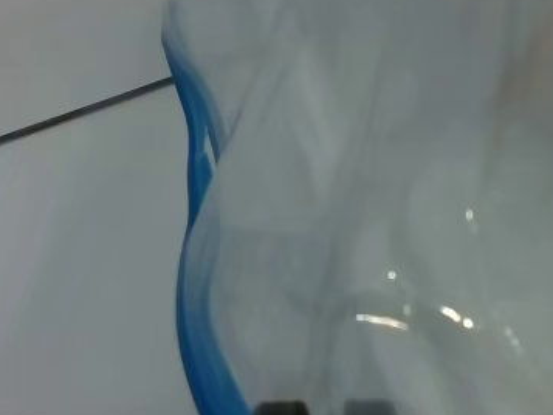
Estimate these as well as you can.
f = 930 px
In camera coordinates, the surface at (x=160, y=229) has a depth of 65 centimetres.
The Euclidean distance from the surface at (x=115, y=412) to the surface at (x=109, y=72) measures 26 centimetres.
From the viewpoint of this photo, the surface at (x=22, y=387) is 68 centimetres away.
